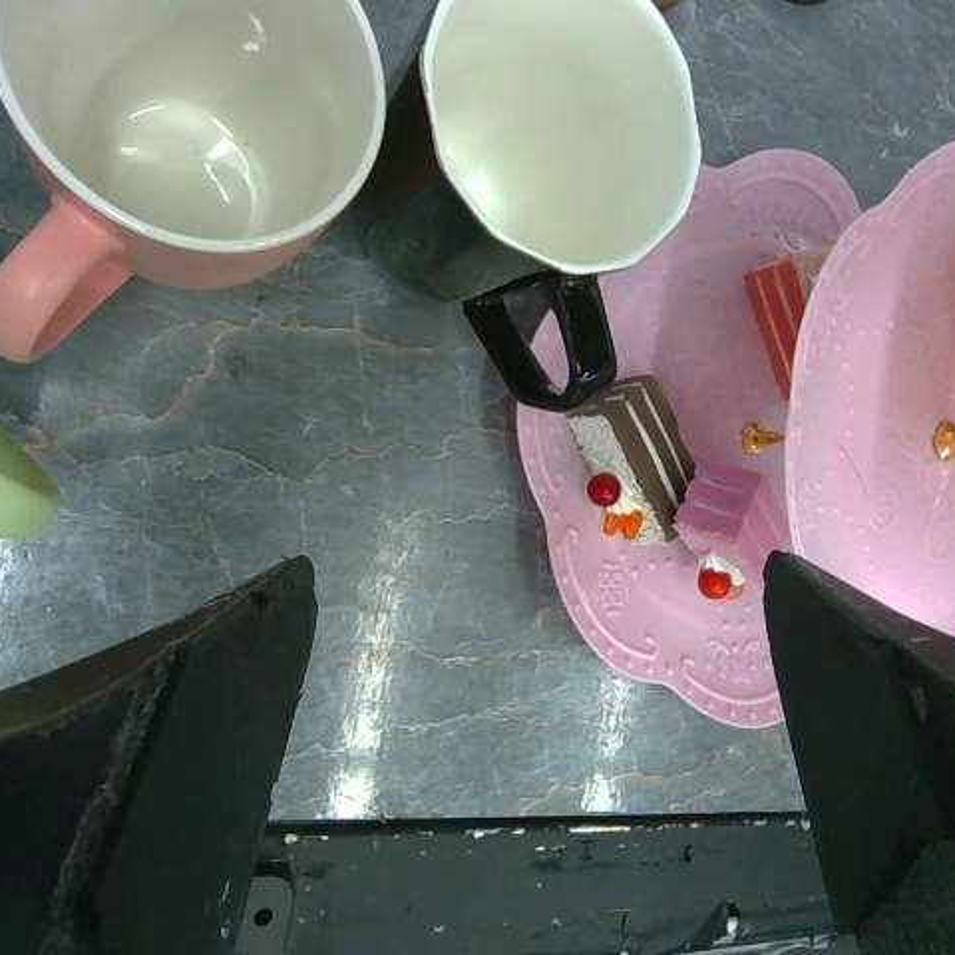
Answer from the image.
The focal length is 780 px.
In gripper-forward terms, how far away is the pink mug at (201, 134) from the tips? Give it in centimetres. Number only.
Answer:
17.2
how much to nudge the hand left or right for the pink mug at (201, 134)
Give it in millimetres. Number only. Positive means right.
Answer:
-112
